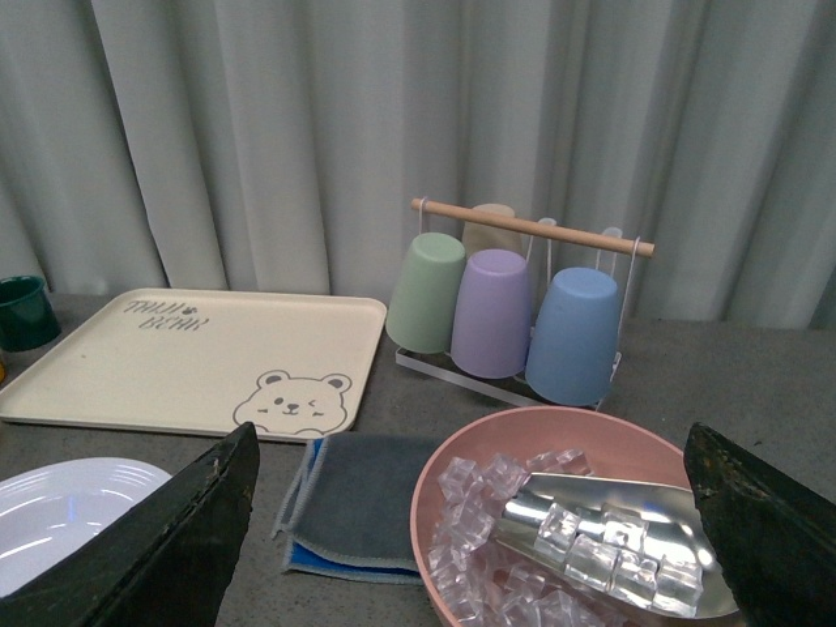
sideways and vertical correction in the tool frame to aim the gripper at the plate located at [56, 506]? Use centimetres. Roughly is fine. Shift 30 centimetres left and 26 centimetres down.
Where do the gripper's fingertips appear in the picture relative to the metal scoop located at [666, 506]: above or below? The gripper's fingertips appear above the metal scoop located at [666, 506] in the picture.
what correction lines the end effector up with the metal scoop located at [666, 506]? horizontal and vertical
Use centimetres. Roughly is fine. Go 14 centimetres right and 18 centimetres down.
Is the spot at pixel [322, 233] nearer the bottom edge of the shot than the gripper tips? No.
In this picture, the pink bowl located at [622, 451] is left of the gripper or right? Right, as far as I can tell.
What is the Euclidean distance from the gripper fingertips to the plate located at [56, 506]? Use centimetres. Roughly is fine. Around 45 centimetres, I'd say.
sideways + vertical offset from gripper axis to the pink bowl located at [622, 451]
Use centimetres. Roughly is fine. It's 14 centimetres right and 21 centimetres down.
